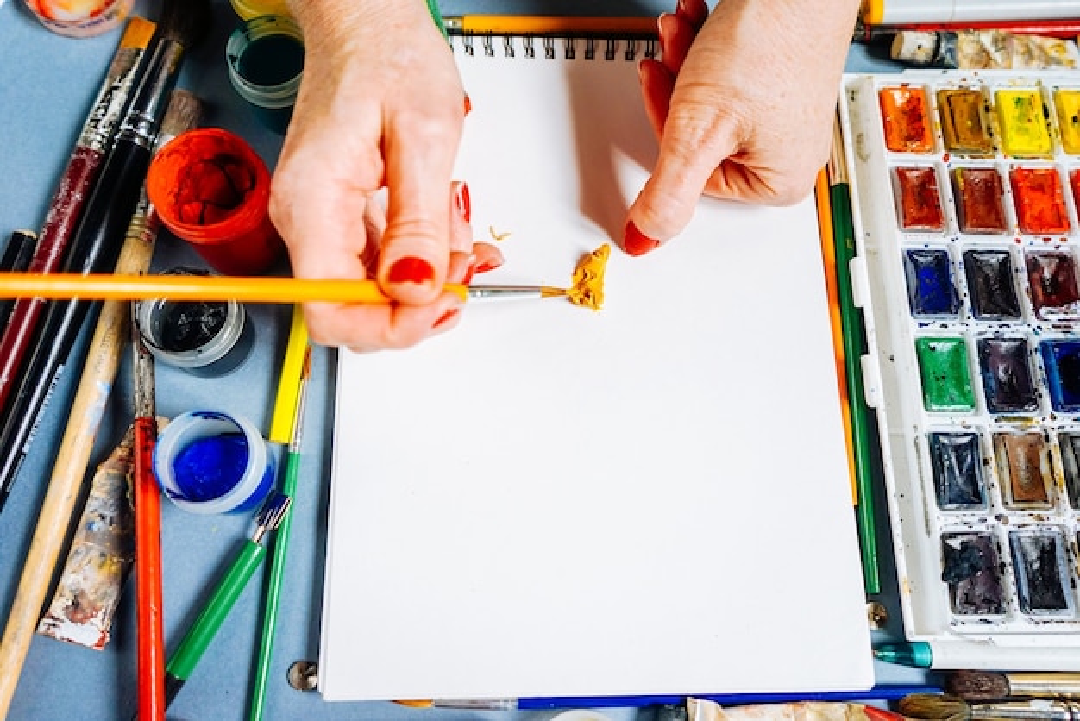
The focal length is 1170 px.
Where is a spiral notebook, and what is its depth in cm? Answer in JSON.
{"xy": [599, 435], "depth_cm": 43.5}
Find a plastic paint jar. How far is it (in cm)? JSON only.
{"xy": [216, 199], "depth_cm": 44.0}
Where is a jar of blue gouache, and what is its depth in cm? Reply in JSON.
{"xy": [213, 463], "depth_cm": 43.7}
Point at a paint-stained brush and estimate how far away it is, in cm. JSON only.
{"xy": [145, 535], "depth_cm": 42.2}
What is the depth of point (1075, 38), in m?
0.497
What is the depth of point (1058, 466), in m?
0.437
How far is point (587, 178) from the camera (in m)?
0.465
